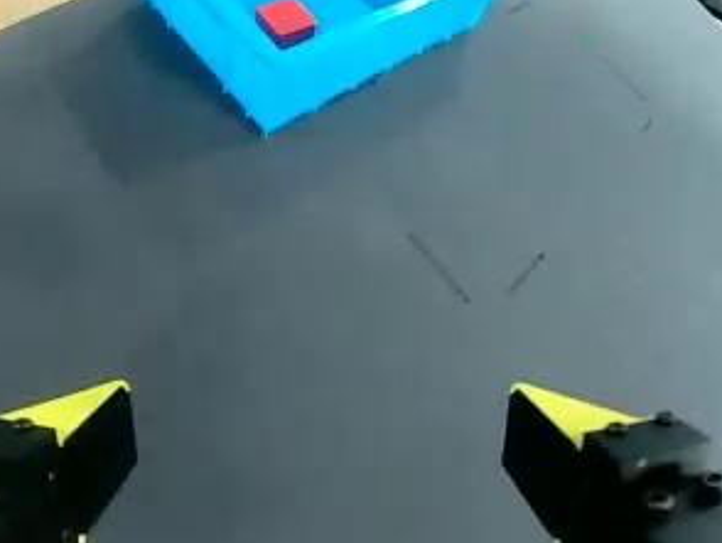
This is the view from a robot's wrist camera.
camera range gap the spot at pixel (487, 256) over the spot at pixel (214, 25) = 4.6 centimetres
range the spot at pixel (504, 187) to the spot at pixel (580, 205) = 6.4 centimetres
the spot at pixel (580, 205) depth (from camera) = 34.3 centimetres
